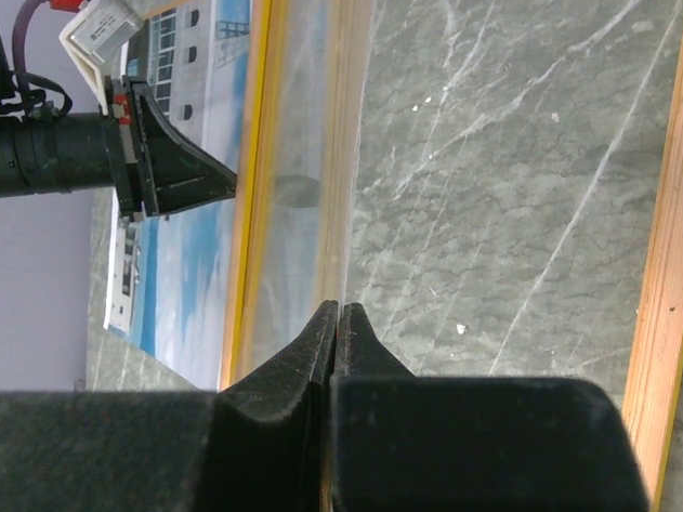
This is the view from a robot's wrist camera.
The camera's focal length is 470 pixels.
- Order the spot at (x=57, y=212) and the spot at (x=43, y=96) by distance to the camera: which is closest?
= spot at (x=43, y=96)
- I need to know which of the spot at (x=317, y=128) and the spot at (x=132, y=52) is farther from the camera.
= spot at (x=132, y=52)
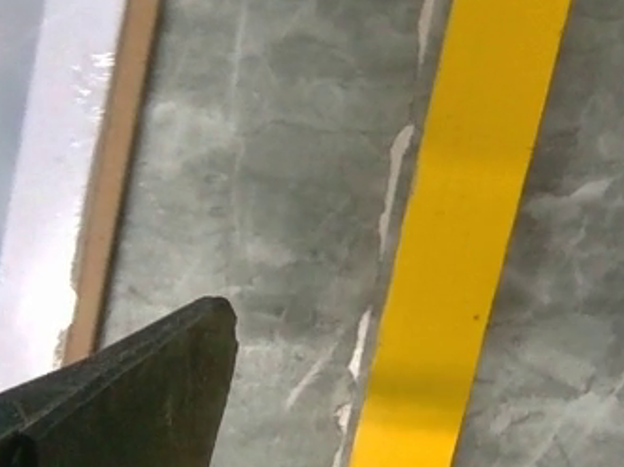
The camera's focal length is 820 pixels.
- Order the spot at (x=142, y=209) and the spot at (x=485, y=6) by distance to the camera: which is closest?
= spot at (x=485, y=6)
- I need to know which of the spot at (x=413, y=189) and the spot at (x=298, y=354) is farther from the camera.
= spot at (x=298, y=354)
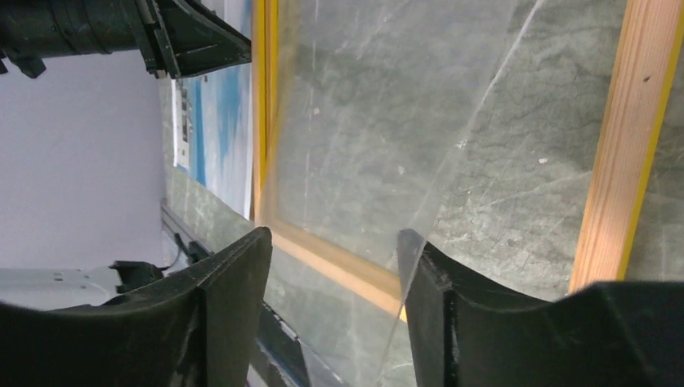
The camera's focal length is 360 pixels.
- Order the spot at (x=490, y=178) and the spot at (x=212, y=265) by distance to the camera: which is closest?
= spot at (x=212, y=265)
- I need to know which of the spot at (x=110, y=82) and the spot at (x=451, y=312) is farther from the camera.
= spot at (x=110, y=82)
